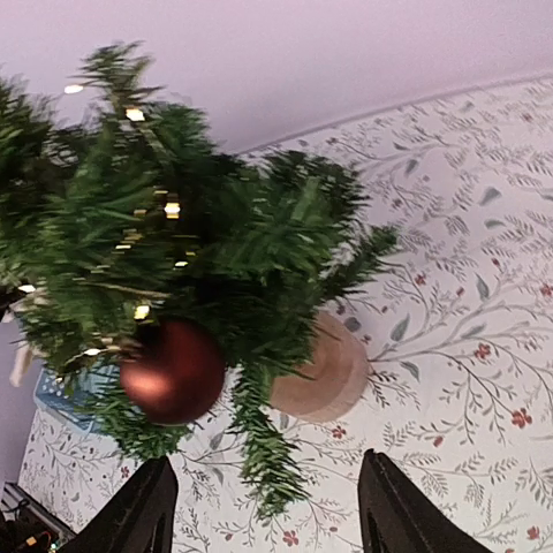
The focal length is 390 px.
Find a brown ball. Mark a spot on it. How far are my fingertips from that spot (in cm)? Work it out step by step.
Where the fingertips would meet: pixel (265, 475), depth ≈ 9.3 cm
Brown ball: pixel (174, 380), depth ≈ 14.5 cm
Ahead = object depth - fingertip depth = 14.5 - 9.3 = 5.2 cm
Right of the fingertips ≈ -3.4 cm
Down from the fingertips ≈ -1.2 cm
Straight-line distance = √(ahead² + right² + down²) = √(5.2² + (-3.4)² + (-1.2)²) = 6.3 cm
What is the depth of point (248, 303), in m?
0.195
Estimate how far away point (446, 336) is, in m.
0.355
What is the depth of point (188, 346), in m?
0.151
